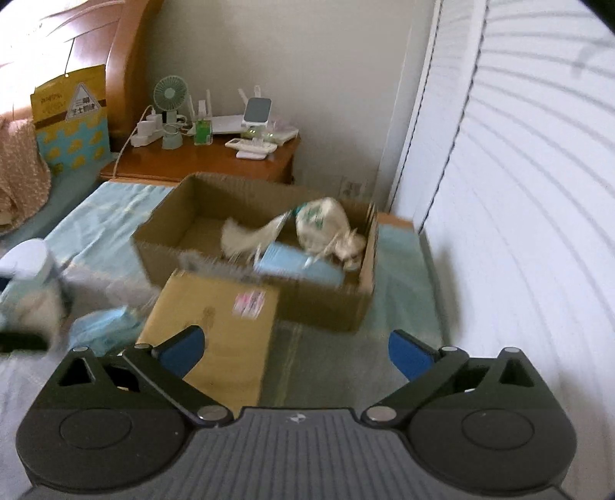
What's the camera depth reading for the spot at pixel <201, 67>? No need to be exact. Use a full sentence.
The image puts the spot at pixel <201, 67> at a depth of 753 mm.
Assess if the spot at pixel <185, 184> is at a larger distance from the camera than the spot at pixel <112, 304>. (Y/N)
Y
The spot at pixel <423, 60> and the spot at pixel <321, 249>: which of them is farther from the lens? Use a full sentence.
In terms of distance to the camera, between the spot at pixel <423, 60> and the spot at pixel <321, 249> the larger belongs to the spot at pixel <423, 60>.
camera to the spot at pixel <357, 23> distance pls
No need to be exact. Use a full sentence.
The depth of the spot at pixel <357, 23> is 602 mm.
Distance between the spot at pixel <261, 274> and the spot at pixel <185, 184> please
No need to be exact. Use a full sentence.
distance from the spot at pixel <261, 274> to the spot at pixel <185, 184> is roughly 177 mm
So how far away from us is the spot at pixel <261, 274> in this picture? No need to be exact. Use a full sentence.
Along the camera's viewing axis, the spot at pixel <261, 274> is 227 mm out.
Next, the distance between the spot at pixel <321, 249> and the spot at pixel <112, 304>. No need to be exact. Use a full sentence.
The vector from the spot at pixel <321, 249> to the spot at pixel <112, 304> has a length of 238 mm.
